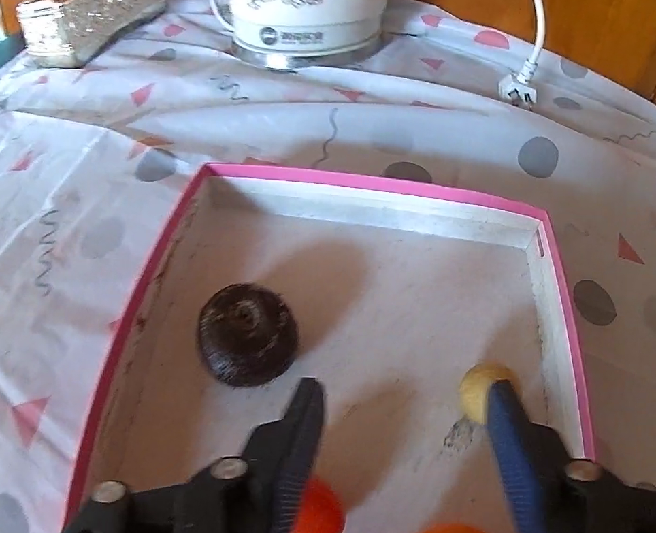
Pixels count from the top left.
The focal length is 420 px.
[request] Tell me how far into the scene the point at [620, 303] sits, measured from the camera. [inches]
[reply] approx. 7.7 inches
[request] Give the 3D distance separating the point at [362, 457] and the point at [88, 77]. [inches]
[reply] approx. 16.2 inches
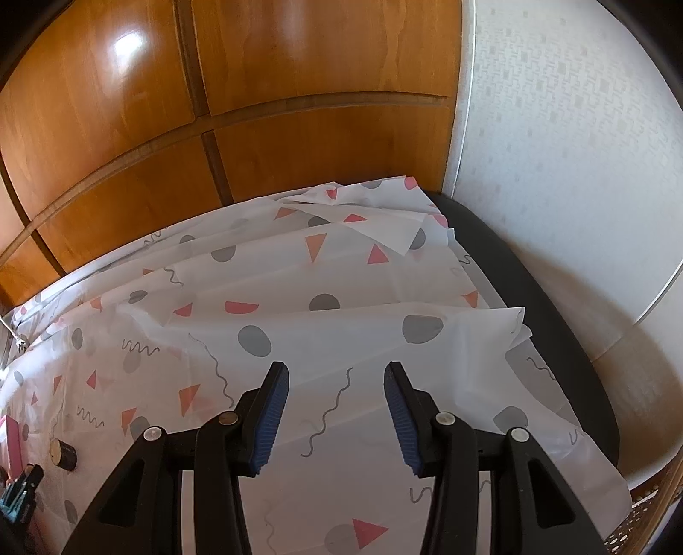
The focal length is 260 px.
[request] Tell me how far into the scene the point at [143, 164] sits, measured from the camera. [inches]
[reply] approx. 9.8 inches
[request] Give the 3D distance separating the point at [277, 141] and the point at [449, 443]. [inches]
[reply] approx. 14.4 inches
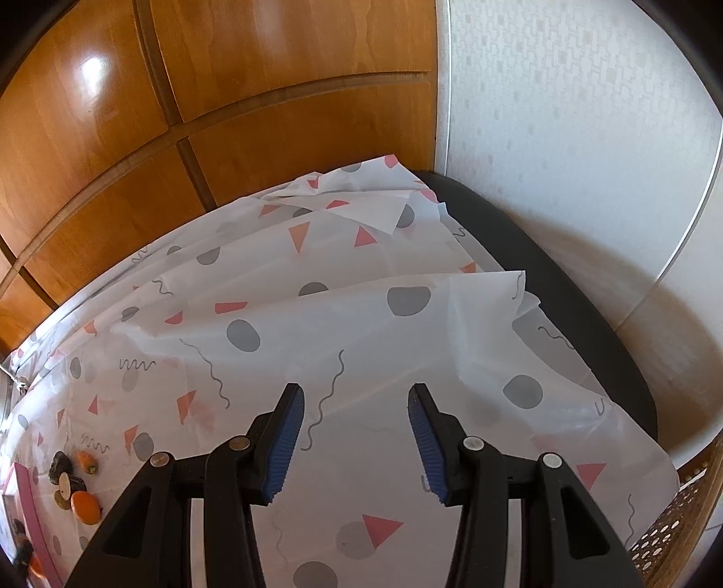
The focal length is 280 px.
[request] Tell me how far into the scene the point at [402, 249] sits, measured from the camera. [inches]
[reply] approx. 11.1 inches
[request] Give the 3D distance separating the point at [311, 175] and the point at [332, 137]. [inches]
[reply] approx. 3.1 inches
